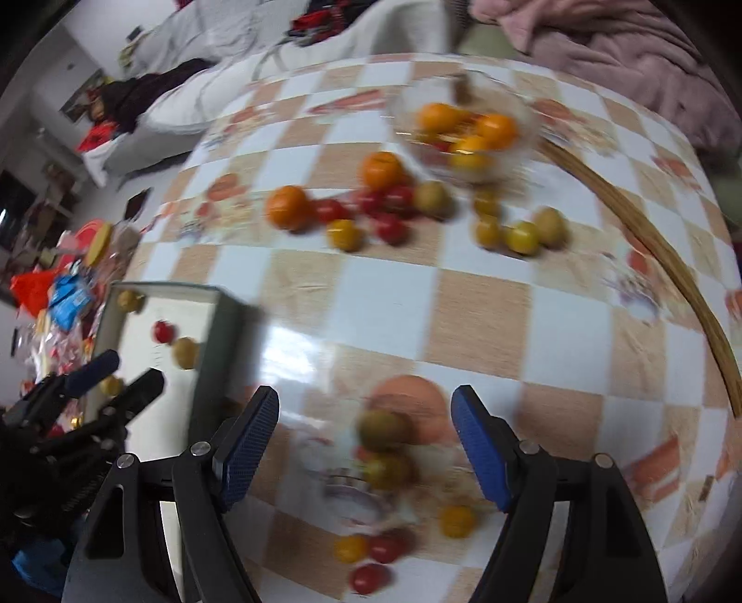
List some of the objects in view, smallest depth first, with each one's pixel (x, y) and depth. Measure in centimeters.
1. yellow cherry tomato: [458, 522]; 12.0 cm
2. red cherry tomato: [384, 548]; 12.4 cm
3. yellow cherry tomato: [352, 549]; 12.9 cm
4. yellow cherry tomato: [470, 154]; 15.2 cm
5. yellow cherry tomato: [522, 238]; 16.0 cm
6. yellow cherry tomato: [487, 233]; 16.8 cm
7. yellow cherry tomato: [486, 201]; 17.1 cm
8. red cherry tomato: [390, 228]; 18.6 cm
9. red cherry tomato: [399, 198]; 18.8 cm
10. clear glass bowl: [476, 91]; 19.1 cm
11. yellow cherry tomato: [342, 234]; 19.2 cm
12. red cherry tomato: [367, 202]; 19.6 cm
13. red cherry tomato: [329, 210]; 20.0 cm
14. red cherry tomato: [163, 331]; 21.1 cm

